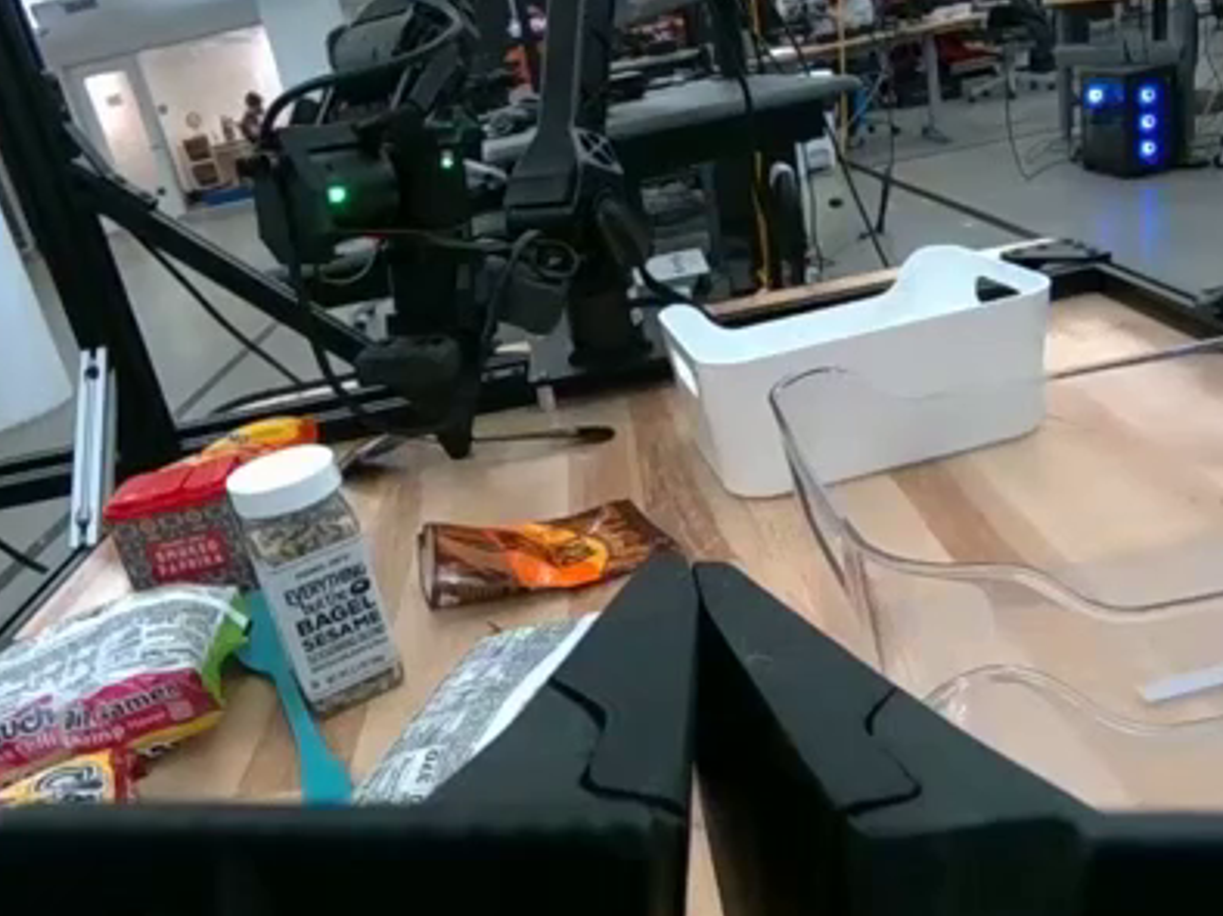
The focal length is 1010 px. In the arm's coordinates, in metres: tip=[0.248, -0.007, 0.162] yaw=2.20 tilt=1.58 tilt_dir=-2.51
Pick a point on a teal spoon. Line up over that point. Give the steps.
Teal spoon: at (327, 780)
Spot straight below the gripper: below the picture
Error right in the picture: about -0.156 m
Error up in the picture: about 0.225 m
Picture right, in the arm's axes = (cos(yaw), sin(yaw)) = (cos(2.20), sin(2.20)) = (-0.589, 0.808)
Picture up, in the arm's axes = (-sin(yaw), cos(yaw)) = (-0.808, -0.589)
Move = error right * picture right + error up * picture up = -0.156 * (-0.589, 0.808) + 0.225 * (-0.808, -0.589) = (-0.090, -0.259) m
New position = tip + move = (0.248, -0.007) + (-0.090, -0.259) = (0.158, -0.266) m
Distance to move = sqrt((-0.090)^2 + (-0.259)^2) = 0.274 m
Lined up already (within 0.02 m)? 0.274 >= 0.02, so no
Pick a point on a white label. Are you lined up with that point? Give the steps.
White label: at (321, 591)
Spot straight below the gripper: below the picture
Error right in the picture: about -0.156 m
Error up in the picture: about 0.277 m
Picture right, in the arm's axes = (cos(yaw), sin(yaw)) = (cos(2.20), sin(2.20)) = (-0.589, 0.808)
Picture up, in the arm's axes = (-sin(yaw), cos(yaw)) = (-0.808, -0.589)
Move = error right * picture right + error up * picture up = -0.156 * (-0.589, 0.808) + 0.277 * (-0.808, -0.589) = (-0.132, -0.289) m
New position = tip + move = (0.248, -0.007) + (-0.132, -0.289) = (0.116, -0.296) m
Distance to move = sqrt((-0.132)^2 + (-0.289)^2) = 0.318 m
Lined up (within 0.02 m)? 0.318 >= 0.02, so no
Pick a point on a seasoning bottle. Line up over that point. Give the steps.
Seasoning bottle: at (299, 520)
Spot straight below the gripper: below the picture
Error right in the picture: about -0.154 m
Error up in the picture: about 0.273 m
Picture right, in the arm's axes = (cos(yaw), sin(yaw)) = (cos(2.20), sin(2.20)) = (-0.589, 0.808)
Picture up, in the arm's axes = (-sin(yaw), cos(yaw)) = (-0.808, -0.589)
Move = error right * picture right + error up * picture up = -0.154 * (-0.589, 0.808) + 0.273 * (-0.808, -0.589) = (-0.130, -0.285) m
New position = tip + move = (0.248, -0.007) + (-0.130, -0.285) = (0.118, -0.292) m
Distance to move = sqrt((-0.130)^2 + (-0.285)^2) = 0.313 m
Lined up already (within 0.02 m)? 0.313 >= 0.02, so no
